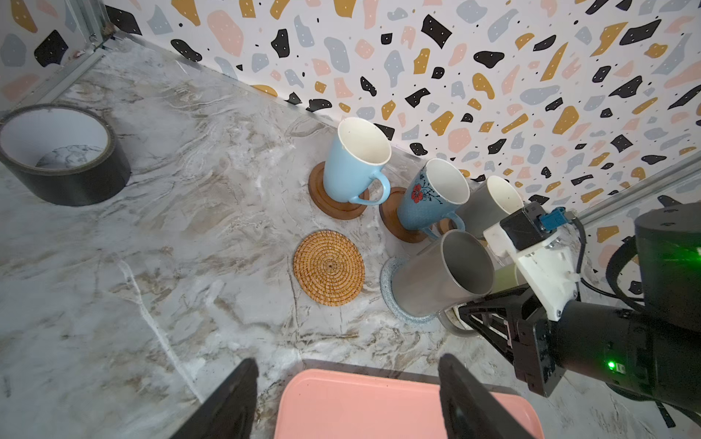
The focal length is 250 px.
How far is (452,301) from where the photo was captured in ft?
0.973

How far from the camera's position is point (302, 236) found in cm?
36.5

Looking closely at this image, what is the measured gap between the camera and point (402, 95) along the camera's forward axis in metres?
0.510

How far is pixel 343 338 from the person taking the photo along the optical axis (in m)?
0.316

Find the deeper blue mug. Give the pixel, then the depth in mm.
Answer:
[429, 197], 367 mm

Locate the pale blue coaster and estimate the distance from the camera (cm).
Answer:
[386,279], 37.2 cm

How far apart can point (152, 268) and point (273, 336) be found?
0.153 meters

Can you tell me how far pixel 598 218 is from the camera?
71.5 centimetres

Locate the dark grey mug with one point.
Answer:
(442,274)

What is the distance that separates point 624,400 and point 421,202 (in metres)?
0.547

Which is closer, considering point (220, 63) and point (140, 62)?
point (140, 62)

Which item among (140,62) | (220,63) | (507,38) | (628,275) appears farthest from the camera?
(628,275)

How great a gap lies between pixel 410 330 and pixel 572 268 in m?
0.207

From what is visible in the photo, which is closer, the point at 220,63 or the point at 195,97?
the point at 195,97

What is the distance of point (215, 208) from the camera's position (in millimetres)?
334

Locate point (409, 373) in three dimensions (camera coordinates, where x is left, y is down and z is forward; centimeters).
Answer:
(-7.9, 19.5, 32.8)

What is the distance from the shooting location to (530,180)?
0.667 meters

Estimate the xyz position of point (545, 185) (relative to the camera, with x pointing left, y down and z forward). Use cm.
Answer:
(-52.2, -8.3, 67.6)

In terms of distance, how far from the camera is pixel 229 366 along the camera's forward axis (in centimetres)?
25.5

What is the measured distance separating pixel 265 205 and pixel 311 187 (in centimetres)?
7.9
